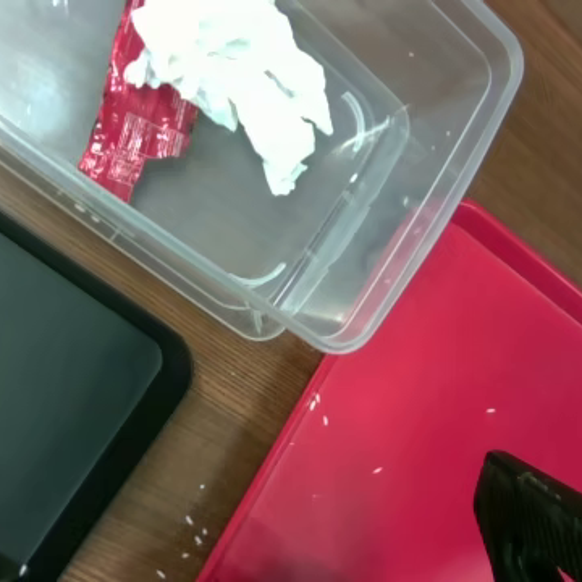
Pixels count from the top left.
**Question:** What lateral and vertical jog brings the TCP onto the line toward the red snack wrapper at (147, 118), in millimeters? Reply in plain English.
**Answer:** Move 43 mm left and 31 mm up to align with the red snack wrapper at (147, 118).

**Question:** How far in front of the end effector tip, along its axis, is the red snack wrapper at (147, 118), in millimeters? Reply in plain English.
**Answer:** The red snack wrapper at (147, 118): 230 mm.

**Question:** In the hand cam, gripper up or down to aim squarely at the white tissue at (222, 54)? Reply in plain English.
**Answer:** That's a move up.

**Question:** Is the shallow black rectangular tray at (25, 372) located on the left relative to the gripper in this image? Answer yes or no.
**Answer:** yes

**Question:** would 70 mm of forward travel leave the gripper short of the shallow black rectangular tray at (25, 372)
Answer yes or no.
**Answer:** yes

